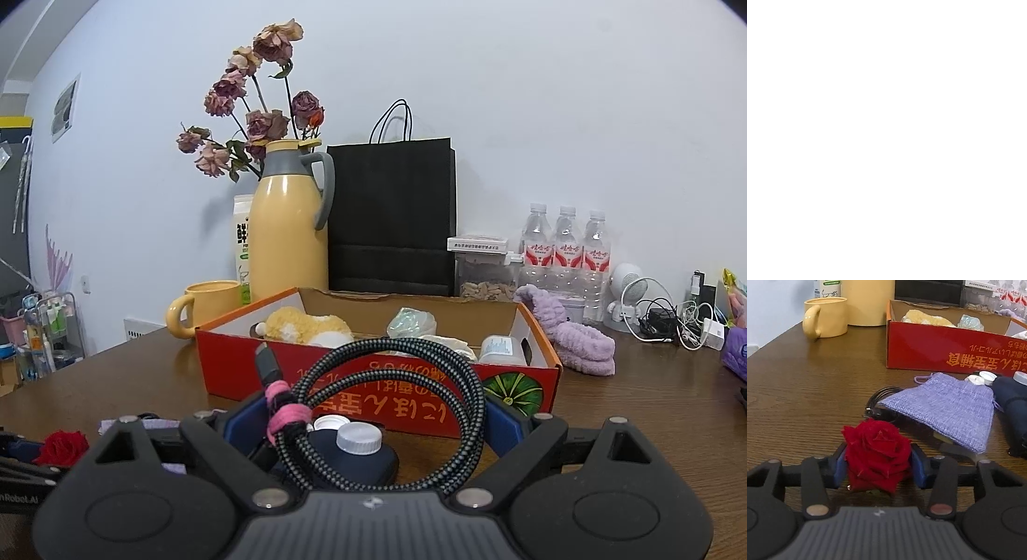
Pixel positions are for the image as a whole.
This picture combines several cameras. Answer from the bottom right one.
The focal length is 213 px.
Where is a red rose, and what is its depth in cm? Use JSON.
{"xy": [876, 448], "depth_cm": 12.7}
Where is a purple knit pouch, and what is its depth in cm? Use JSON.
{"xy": [947, 405], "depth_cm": 20.1}
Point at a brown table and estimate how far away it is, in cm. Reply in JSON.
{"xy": [768, 405], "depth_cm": 22.3}
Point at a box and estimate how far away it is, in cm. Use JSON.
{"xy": [938, 349], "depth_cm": 28.1}
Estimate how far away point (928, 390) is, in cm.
23.2
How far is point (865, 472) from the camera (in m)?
0.119
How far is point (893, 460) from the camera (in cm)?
12.3
